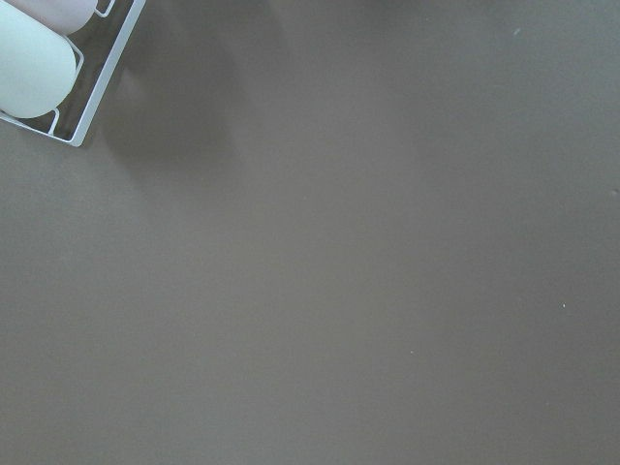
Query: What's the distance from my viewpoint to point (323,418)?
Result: 38.6 cm
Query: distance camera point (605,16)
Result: 40.8 cm
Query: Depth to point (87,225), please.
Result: 43.1 cm
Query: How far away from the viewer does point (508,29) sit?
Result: 41.6 cm
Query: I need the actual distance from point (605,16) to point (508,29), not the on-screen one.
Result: 8.8 cm
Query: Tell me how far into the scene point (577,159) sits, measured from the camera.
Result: 39.4 cm
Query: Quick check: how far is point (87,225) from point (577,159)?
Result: 45.3 cm
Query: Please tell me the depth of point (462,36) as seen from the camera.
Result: 41.9 cm
